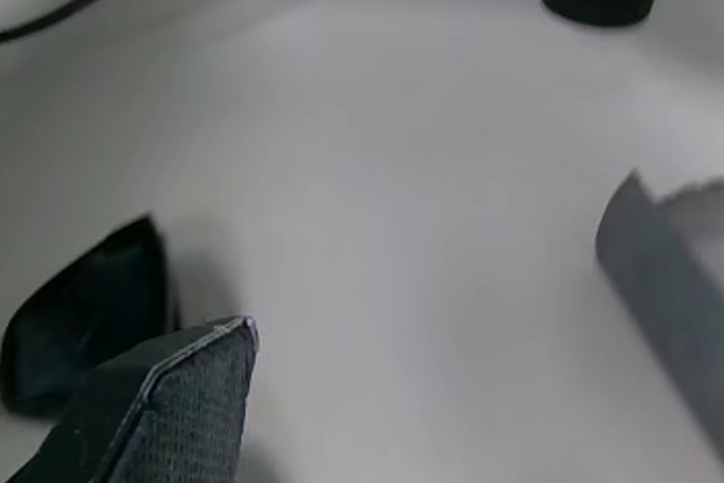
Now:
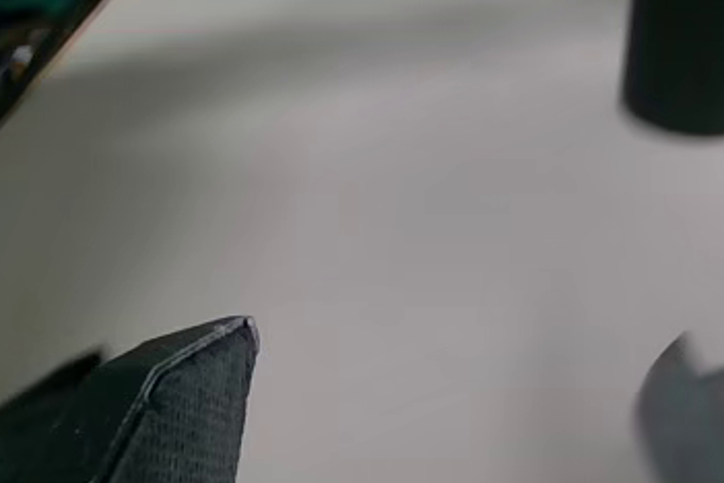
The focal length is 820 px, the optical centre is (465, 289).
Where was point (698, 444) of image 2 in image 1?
[653, 261]
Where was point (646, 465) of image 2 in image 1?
[610, 287]
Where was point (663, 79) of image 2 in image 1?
out of view
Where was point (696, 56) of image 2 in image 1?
out of view
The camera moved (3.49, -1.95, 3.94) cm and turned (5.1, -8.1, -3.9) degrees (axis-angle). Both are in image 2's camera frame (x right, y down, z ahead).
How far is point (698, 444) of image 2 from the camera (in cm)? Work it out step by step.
Same point in image 1: (653, 261)
Lens distortion: small
Corrected for the turn = (653, 261) rotated by (-5.1, 8.1, 3.9) degrees = (779, 352)
Parallax in y = 352 - 444 = -92 px
Pixels from centre = 352 - 289 = 63 px
Depth = (focal length * move down - pixels from centre * move ahead) / parallax = (820 * (-1.95) - 63 * 3.94) / (-92) = (-1599 - 248.22) / (-92) = -1847.22 / (-92) = 20.1 cm
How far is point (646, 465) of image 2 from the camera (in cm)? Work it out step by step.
Same point in image 1: (610, 287)
Lens distortion: small
Corrected for the turn = (610, 287) rotated by (-5.1, 8.1, 3.9) degrees = (732, 376)
Parallax in y = 376 - 465 = -89 px
Pixels from centre = 376 - 289 = 87 px
Depth = (focal length * move down - pixels from centre * move ahead) / parallax = (820 * (-1.95) - 87 * 3.94) / (-89) = (-1599 - 342.78) / (-89) = -1941.78 / (-89) = 21.8 cm
